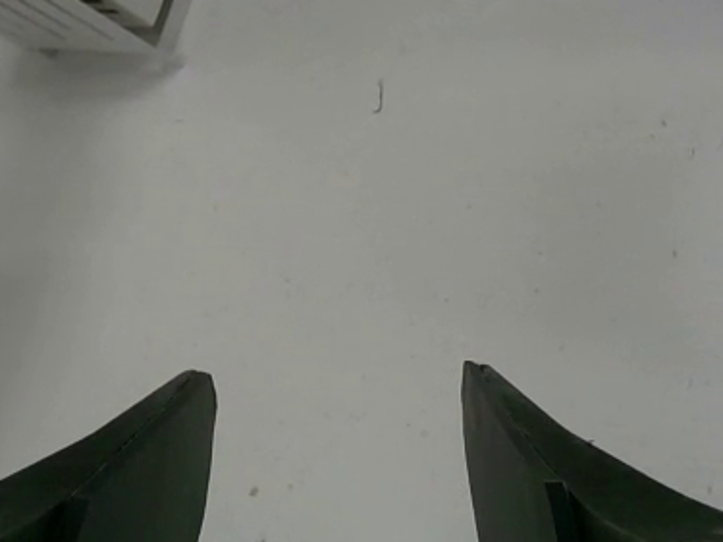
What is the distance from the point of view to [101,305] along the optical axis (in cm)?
51.3

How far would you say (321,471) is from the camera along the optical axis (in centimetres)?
38.4

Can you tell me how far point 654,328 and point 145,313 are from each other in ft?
1.024

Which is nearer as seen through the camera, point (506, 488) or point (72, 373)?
point (506, 488)

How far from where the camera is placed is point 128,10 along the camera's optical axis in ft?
1.598

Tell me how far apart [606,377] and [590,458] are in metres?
0.235

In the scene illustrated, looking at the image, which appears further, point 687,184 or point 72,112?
point 72,112

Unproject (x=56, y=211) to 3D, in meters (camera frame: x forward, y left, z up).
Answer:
(0.569, 0.228, 0.044)

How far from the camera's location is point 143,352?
47.9 centimetres

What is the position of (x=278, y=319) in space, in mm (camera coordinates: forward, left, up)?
(424, 46, -27)

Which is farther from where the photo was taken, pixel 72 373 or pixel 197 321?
pixel 72 373

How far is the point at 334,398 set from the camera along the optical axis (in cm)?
39.0

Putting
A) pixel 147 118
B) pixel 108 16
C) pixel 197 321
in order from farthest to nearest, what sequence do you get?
pixel 147 118
pixel 108 16
pixel 197 321

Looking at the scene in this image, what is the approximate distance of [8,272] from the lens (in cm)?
58.6

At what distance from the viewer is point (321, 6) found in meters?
0.463

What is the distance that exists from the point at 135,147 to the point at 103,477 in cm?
47.4

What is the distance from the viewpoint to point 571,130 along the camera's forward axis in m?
0.352

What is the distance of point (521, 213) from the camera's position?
35.6cm

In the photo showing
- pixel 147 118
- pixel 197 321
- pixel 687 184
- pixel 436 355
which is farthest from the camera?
pixel 147 118

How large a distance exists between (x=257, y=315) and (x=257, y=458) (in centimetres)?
7.9

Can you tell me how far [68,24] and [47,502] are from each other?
48.6 cm

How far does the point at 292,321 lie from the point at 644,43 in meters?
0.223

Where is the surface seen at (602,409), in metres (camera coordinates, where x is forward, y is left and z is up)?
(0.315, -0.100, -0.058)
